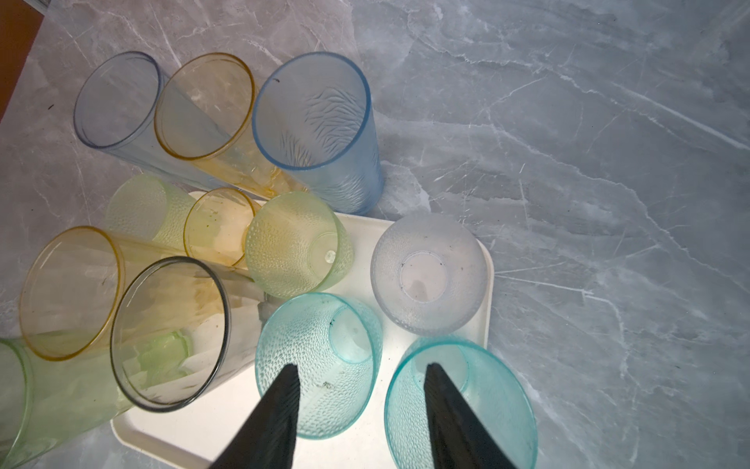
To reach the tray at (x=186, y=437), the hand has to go left.
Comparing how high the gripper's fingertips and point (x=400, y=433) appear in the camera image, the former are higher.
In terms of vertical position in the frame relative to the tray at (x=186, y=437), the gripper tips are further up.
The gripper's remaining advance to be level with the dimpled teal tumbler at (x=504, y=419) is 0.023 m.
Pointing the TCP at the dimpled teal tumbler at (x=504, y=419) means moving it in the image down.
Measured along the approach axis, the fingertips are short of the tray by 0.098 m.
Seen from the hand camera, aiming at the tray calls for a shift down.
